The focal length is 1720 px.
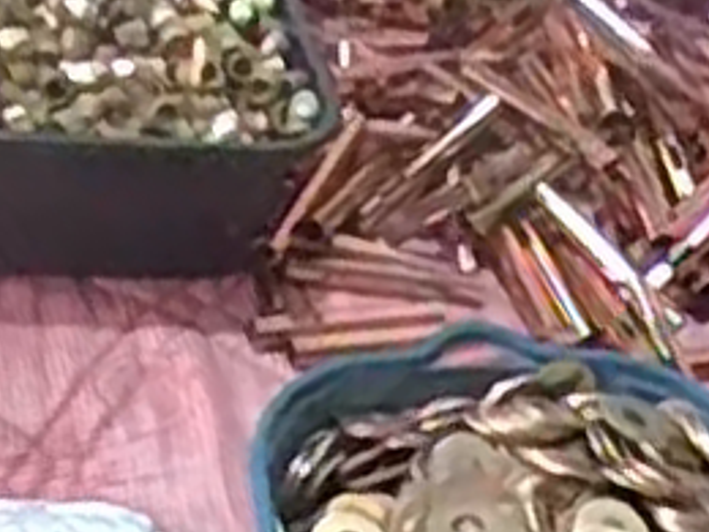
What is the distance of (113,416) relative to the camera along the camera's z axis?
0.621 meters

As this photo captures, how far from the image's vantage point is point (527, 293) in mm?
743

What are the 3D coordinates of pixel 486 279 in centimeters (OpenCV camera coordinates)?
(5.6, 0.6, 74.2)

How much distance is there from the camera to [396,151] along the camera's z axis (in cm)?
75.6

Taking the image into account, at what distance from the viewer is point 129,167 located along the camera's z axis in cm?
63.3

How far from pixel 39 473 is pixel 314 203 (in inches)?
6.77

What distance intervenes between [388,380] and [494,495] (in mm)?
64

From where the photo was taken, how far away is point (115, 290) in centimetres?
67.2

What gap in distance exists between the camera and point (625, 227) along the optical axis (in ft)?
2.504

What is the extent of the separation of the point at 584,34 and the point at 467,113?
0.077 metres

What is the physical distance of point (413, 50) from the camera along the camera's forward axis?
81.4 cm

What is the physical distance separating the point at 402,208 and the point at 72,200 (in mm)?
166

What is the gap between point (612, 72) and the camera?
794mm

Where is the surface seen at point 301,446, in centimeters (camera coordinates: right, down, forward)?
(-1.7, 5.9, 56.2)

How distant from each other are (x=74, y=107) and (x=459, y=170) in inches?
6.83

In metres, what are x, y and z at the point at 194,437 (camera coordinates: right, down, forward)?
(-0.059, 0.063, 0.628)

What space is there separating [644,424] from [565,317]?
0.488 ft

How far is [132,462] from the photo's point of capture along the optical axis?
61.2 centimetres
